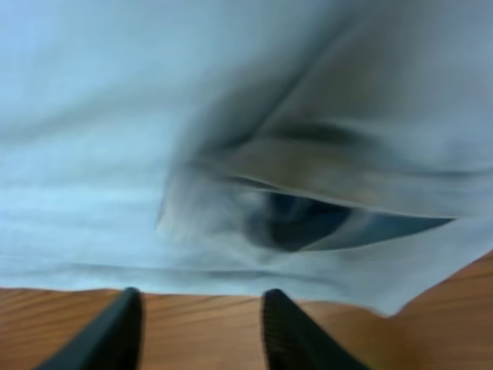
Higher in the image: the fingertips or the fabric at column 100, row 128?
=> the fabric at column 100, row 128
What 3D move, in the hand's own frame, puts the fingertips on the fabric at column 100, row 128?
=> 2.0 in left, 1.1 in up and 3.6 in forward
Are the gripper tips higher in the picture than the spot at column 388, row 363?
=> yes
